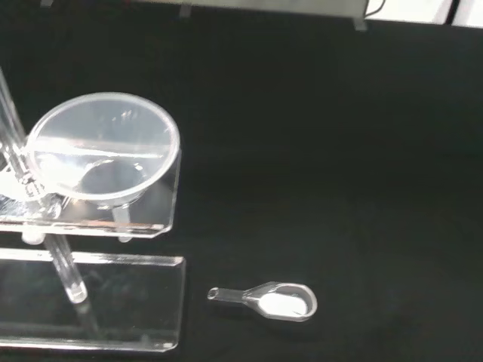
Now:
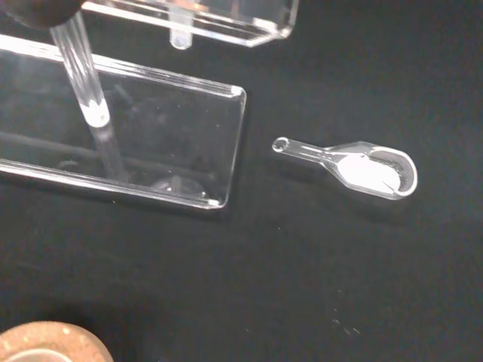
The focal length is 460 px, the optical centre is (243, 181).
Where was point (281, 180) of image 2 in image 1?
[217, 320]
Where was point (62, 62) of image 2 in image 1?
[51, 261]
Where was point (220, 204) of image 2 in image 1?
[173, 346]
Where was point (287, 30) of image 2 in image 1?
[170, 226]
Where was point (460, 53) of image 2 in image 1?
[336, 208]
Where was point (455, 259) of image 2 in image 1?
[356, 360]
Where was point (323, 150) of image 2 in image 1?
[244, 292]
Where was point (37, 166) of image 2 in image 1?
[34, 339]
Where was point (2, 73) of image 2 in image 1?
[9, 276]
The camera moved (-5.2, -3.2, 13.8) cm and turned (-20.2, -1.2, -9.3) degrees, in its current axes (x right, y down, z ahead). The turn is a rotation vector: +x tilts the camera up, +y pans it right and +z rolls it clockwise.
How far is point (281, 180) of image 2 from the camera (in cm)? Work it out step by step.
Match in image 1: (217, 320)
Lens distortion: small
With the camera's turn undone = (217, 320) rotated by (20.2, 1.2, 9.3) degrees = (219, 149)
Parallax in x = 219 - 281 = -62 px
Pixels from centre = 219 - 243 = -24 px
Depth = (focal length * move right - pixels from centre * move ahead) / parallax = (460 * (-5.2) - (-24) * 13.8) / (-62) = (-2392 - (-331.2)) / (-62) = -2060.8 / (-62) = 33.2 cm
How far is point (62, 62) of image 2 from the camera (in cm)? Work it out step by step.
Match in image 1: (51, 261)
Lens distortion: small
With the camera's turn undone = (51, 261) rotated by (20.2, 1.2, 9.3) degrees = (63, 66)
Parallax in y = 66 - 62 = 4 px, too small to triangulate
Estimated depth ~ 33.8 cm
